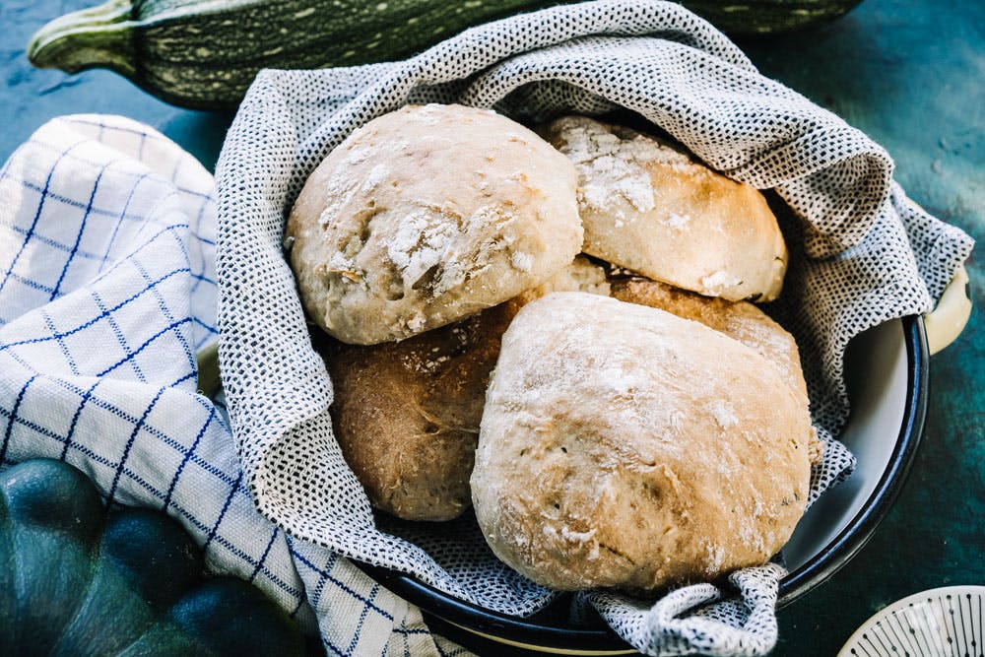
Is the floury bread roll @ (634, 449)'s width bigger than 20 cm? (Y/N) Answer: N.
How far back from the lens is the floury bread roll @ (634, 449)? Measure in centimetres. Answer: 35.9 cm.
